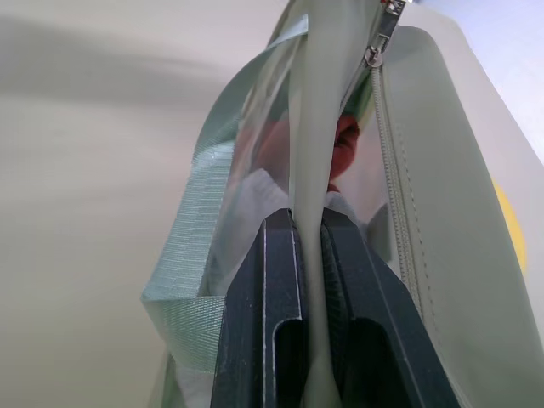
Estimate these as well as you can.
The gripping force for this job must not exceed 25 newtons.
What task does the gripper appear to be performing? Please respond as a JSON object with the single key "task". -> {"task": "gripping the edge of a bag"}
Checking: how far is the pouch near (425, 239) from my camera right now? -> Around 91 millimeters
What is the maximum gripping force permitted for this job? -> 25 newtons
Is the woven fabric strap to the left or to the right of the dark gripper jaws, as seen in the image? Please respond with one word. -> Left
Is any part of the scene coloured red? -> Yes, a red item is partly visible near the upper middle of the scene.
